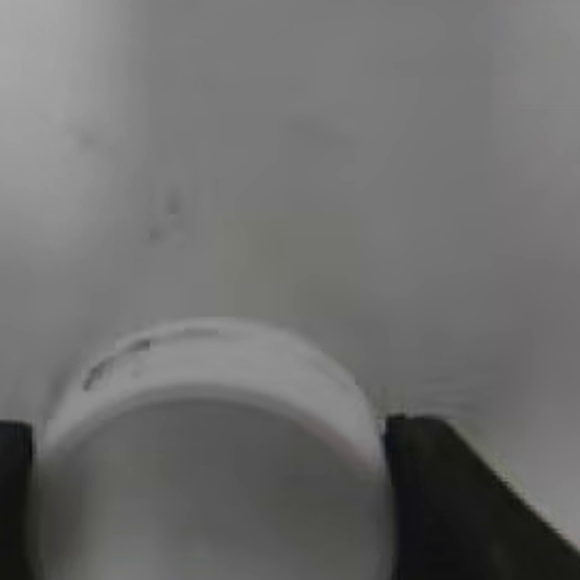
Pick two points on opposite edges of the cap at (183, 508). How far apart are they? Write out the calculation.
Actual size ≈ 3.6 cm
Endpoints: (31, 508), (390, 508)
Size in pixels = 390 − 31 = 359 px
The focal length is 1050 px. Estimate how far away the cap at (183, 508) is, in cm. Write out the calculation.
Distance from the camera = focal length × actual size / size in pixels = 1050 × 3.6 / 359 = 10.5 cm
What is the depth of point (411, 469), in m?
0.105
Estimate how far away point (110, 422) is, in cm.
10.3
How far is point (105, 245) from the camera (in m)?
0.120
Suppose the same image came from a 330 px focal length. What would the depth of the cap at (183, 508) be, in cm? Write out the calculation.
Distance from the camera = focal length × actual size / size in pixels = 330 × 3.6 / 359 = 3.3 cm
